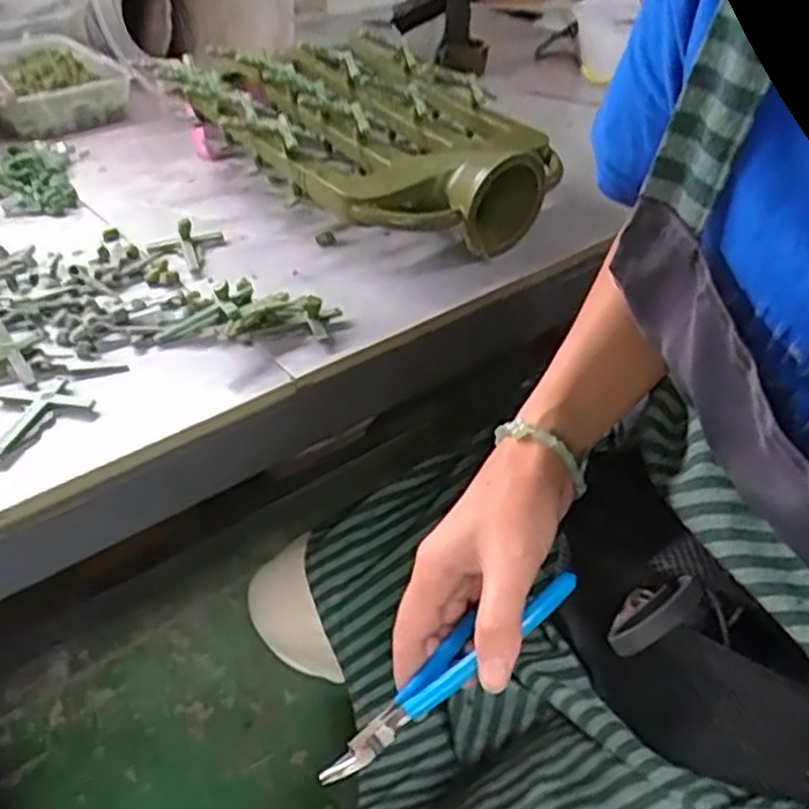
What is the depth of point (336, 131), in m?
0.62
